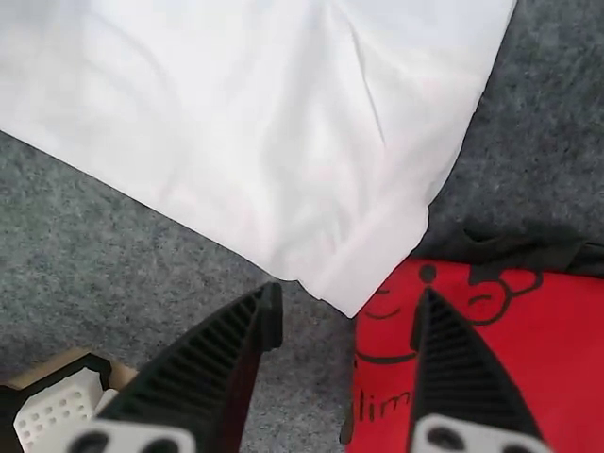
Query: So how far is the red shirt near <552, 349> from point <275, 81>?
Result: about 0.187 m
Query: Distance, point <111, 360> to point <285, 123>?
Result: about 0.179 m
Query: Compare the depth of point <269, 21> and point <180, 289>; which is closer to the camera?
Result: point <269, 21>
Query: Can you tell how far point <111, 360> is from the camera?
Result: about 0.260 m
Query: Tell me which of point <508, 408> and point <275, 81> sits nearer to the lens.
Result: point <508, 408>
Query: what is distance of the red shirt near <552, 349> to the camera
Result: about 0.210 m
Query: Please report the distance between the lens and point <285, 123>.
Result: about 0.205 m
